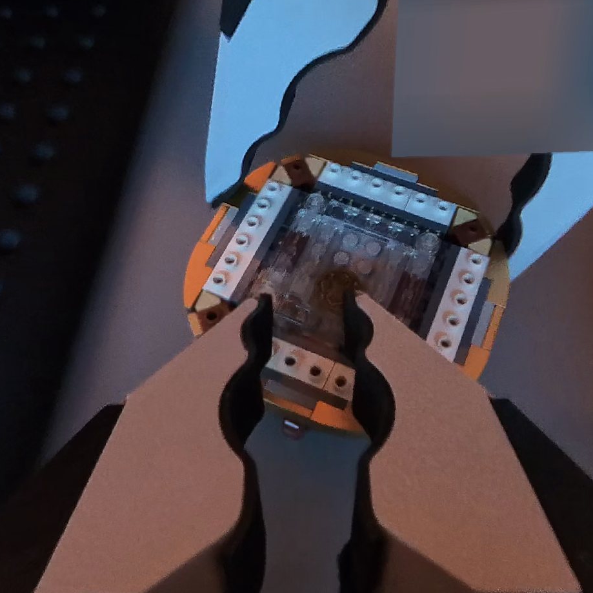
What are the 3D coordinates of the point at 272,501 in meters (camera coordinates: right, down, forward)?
(-0.008, 0.072, 0.174)

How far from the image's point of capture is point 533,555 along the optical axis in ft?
0.211

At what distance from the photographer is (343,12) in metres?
0.127

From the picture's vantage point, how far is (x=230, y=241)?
17.3 centimetres

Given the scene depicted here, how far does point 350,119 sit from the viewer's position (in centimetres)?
26.1

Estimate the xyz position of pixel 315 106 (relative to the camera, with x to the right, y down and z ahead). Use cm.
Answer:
(1.0, -9.2, 26.6)

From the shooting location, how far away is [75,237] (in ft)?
0.692

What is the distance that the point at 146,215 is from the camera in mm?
235

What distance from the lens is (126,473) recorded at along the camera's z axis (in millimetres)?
80

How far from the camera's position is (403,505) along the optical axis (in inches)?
2.83

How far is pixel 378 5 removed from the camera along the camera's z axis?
12.6cm
